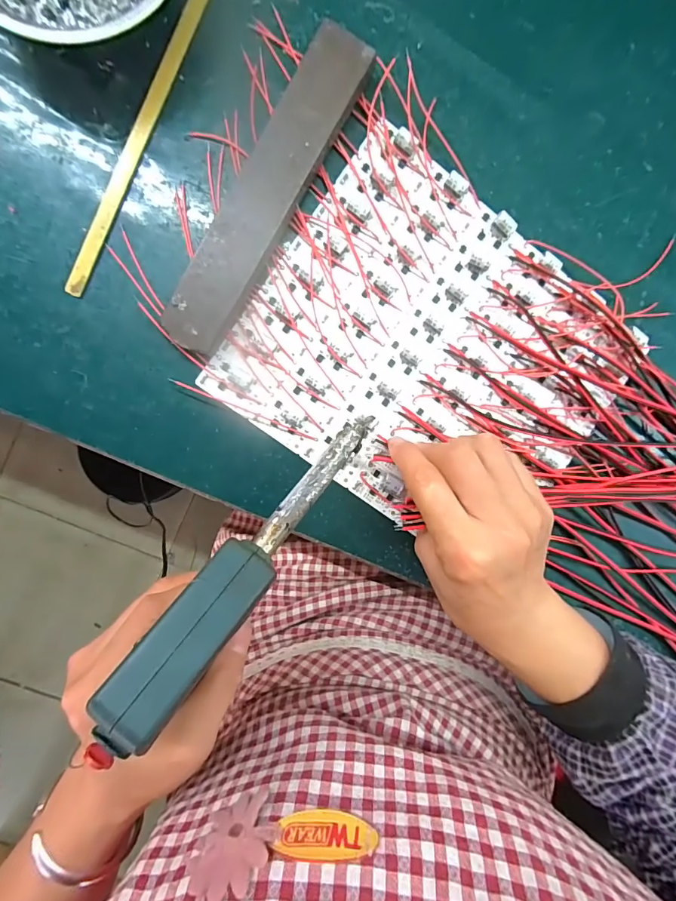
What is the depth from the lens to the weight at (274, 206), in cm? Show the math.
Opposite edges: (350, 33), (184, 349)
Real size across the line of sight ≈ 21.2 cm
Apparent size = √((350 − 184)² + (349 − 33)²) = 357 px
Focal length ≈ 420 px
Depth = focal length × real size / apparent size = 420 × 21.2 / 357 = 24.9 cm
